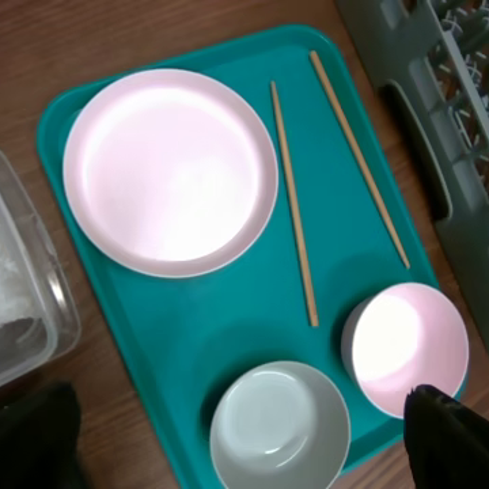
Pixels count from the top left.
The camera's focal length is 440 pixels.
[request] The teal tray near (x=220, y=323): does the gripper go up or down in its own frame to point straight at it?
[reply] Go down.
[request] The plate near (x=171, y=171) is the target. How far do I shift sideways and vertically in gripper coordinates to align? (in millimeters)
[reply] It's 66 millimeters to the left and 45 millimeters down.
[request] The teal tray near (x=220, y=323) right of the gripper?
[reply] no
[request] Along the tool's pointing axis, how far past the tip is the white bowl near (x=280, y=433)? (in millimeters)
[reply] 214 millimeters along the approach axis.
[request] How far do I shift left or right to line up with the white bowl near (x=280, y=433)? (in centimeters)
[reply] My estimate is 3.3 centimeters to the right.
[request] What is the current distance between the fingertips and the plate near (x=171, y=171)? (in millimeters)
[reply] I estimate 331 millimeters.
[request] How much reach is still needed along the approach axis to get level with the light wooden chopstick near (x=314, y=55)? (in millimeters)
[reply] 417 millimeters.
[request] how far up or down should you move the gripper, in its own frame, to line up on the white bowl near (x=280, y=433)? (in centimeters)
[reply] Shift 25.8 centimeters down.
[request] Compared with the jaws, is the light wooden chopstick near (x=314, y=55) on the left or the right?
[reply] right
